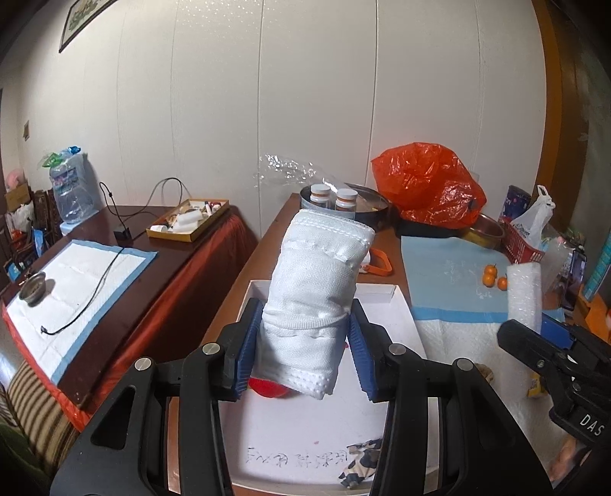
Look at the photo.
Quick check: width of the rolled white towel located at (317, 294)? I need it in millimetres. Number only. 37
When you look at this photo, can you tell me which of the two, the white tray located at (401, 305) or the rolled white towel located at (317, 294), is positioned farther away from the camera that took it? white tray
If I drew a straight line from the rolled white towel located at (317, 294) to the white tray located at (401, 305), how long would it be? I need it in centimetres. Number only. 30.7
